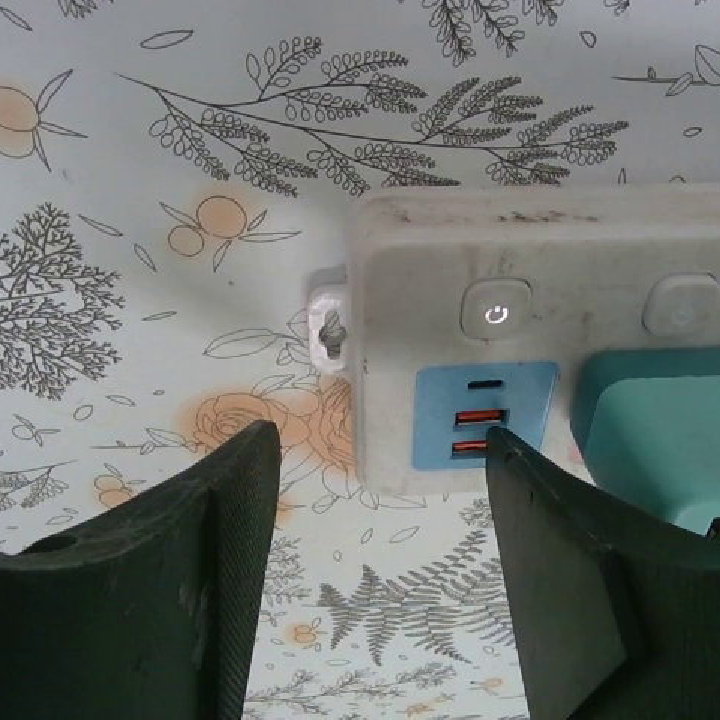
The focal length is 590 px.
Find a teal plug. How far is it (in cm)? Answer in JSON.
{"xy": [719, 435], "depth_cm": 11.2}
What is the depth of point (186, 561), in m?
0.081
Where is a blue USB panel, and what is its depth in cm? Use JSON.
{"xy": [483, 402], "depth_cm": 14.3}
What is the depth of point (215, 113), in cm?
12.8
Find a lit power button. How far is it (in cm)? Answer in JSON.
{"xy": [498, 312], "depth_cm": 12.8}
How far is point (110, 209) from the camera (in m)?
0.138
